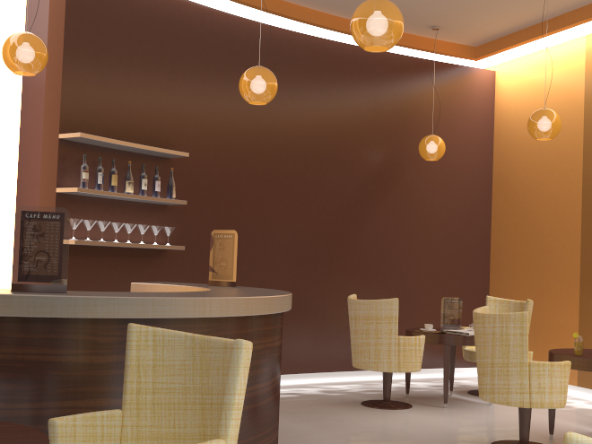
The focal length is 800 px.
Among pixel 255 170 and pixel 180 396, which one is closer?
pixel 180 396

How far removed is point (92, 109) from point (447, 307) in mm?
3854

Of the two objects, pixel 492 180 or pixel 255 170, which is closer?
pixel 255 170

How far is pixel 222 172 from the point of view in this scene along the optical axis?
8012mm

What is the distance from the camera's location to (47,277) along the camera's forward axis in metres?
3.84

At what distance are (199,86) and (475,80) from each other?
3805 millimetres

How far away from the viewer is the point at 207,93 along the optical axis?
7.90m

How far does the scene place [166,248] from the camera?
7194mm

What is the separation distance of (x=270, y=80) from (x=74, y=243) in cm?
205

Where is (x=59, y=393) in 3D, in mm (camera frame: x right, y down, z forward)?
(-1084, 786, 3636)

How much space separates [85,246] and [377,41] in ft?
11.5

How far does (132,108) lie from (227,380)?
16.1ft

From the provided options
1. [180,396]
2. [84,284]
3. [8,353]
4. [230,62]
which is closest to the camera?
[180,396]

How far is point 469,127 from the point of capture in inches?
387

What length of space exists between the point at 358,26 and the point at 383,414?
3.77m

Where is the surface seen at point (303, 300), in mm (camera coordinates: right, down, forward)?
(83, 858, 8629)

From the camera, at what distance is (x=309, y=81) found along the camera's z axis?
8739 millimetres

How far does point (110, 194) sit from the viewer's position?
6.69m

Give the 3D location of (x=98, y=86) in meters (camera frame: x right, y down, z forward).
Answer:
(-1.71, -1.17, 6.91)

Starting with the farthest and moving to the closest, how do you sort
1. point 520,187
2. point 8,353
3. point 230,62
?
point 520,187 > point 230,62 > point 8,353

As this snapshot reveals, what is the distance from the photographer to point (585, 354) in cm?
605

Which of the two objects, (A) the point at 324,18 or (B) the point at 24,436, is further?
(A) the point at 324,18

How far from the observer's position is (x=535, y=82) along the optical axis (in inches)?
367
